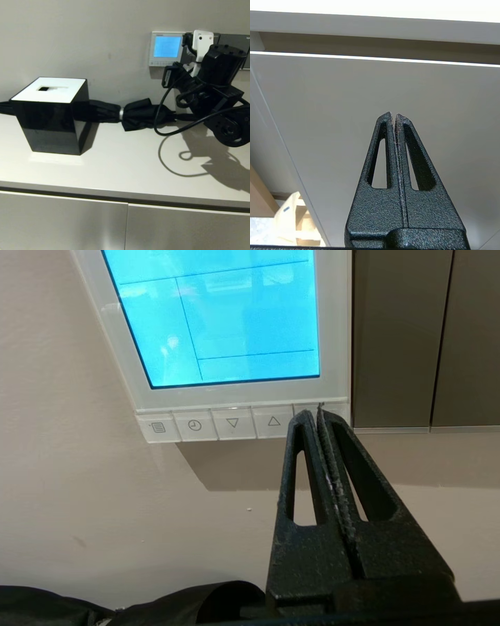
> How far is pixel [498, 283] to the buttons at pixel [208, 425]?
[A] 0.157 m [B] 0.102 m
B
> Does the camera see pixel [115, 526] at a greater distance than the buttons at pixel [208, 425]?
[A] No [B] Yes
B
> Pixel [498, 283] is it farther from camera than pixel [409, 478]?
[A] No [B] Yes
A
